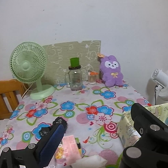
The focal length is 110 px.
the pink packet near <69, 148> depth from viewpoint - 24 centimeters
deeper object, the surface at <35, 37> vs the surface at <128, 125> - The surface at <35, 37>
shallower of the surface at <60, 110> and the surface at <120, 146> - The surface at <120, 146>
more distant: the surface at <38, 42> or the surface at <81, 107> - The surface at <38, 42>
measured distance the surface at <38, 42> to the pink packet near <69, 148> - 65 centimeters
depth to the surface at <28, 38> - 60 centimeters
